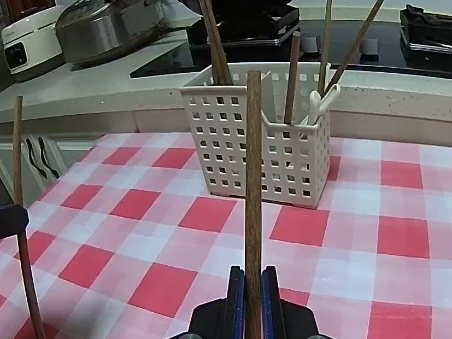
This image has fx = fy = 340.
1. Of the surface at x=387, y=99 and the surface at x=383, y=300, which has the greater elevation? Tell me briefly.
It's the surface at x=387, y=99.
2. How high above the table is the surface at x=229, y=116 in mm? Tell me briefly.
It's 114mm up.
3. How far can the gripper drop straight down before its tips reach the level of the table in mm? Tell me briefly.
I'd estimate 147mm.
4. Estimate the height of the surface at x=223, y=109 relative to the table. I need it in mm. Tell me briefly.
Its height is 121mm.
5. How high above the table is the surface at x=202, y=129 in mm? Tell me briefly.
Its height is 93mm.
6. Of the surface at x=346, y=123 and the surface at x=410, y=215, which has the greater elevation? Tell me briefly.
It's the surface at x=346, y=123.
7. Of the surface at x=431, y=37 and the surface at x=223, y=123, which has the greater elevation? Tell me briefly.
The surface at x=431, y=37 is higher.
